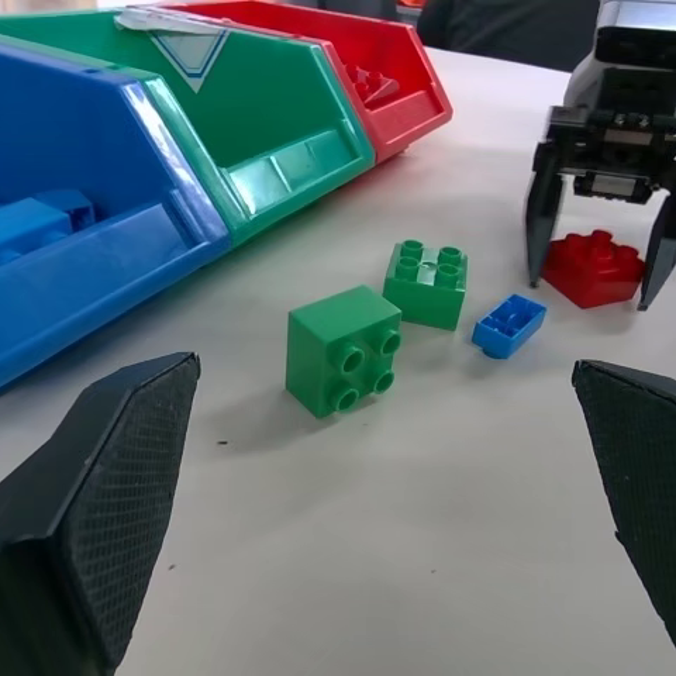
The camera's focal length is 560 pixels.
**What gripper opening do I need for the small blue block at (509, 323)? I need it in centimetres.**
1.8 centimetres.

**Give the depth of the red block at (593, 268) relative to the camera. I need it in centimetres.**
23.8 centimetres.

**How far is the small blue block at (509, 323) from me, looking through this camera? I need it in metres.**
0.214 metres.

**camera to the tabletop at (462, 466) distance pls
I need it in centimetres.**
16.6 centimetres.

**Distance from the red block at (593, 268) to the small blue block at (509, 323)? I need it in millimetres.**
56 millimetres.

